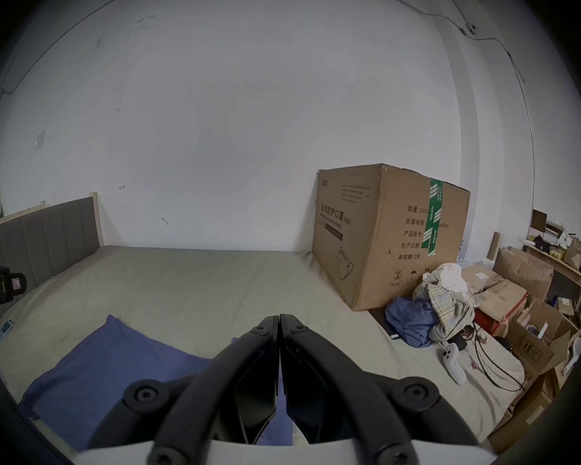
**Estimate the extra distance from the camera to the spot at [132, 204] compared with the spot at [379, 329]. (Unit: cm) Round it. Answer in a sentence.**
The range offset of the spot at [132, 204] beyond the spot at [379, 329] is 41 centimetres.

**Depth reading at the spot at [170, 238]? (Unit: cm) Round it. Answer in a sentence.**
The photo places the spot at [170, 238] at a depth of 102 centimetres.

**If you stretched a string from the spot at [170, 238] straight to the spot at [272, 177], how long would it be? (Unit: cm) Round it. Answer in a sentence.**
The 3D distance between the spot at [170, 238] and the spot at [272, 177] comes to 73 centimetres.

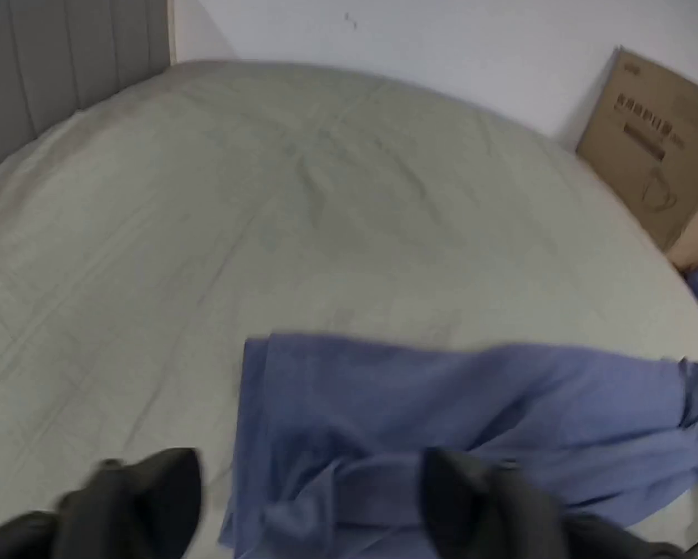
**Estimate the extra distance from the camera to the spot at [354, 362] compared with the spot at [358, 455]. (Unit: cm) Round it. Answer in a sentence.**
The range offset of the spot at [354, 362] beyond the spot at [358, 455] is 4 centimetres.

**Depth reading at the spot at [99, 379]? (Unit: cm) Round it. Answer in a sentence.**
The photo places the spot at [99, 379] at a depth of 14 centimetres.

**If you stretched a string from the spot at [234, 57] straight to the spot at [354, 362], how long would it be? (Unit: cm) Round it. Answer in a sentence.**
The 3D distance between the spot at [234, 57] and the spot at [354, 362] comes to 111 centimetres.

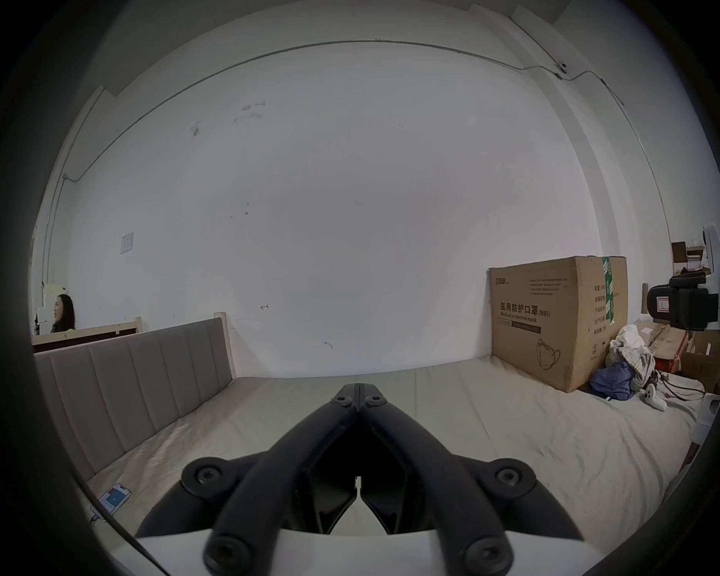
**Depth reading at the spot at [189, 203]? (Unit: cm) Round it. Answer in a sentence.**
The photo places the spot at [189, 203] at a depth of 111 centimetres.

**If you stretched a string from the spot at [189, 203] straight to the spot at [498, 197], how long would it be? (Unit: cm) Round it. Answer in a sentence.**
The 3D distance between the spot at [189, 203] and the spot at [498, 197] comes to 200 centimetres.

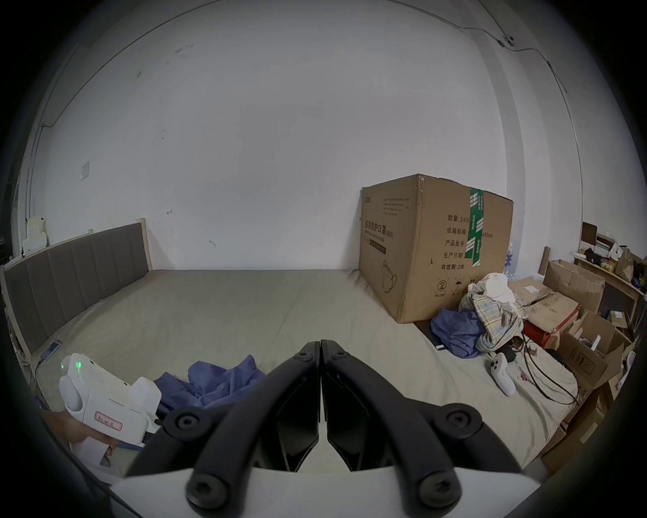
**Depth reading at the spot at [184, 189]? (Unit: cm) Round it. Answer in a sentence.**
The photo places the spot at [184, 189] at a depth of 96 centimetres.

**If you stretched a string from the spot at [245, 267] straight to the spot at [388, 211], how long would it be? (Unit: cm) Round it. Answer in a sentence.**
The 3D distance between the spot at [245, 267] and the spot at [388, 211] comes to 89 centimetres.

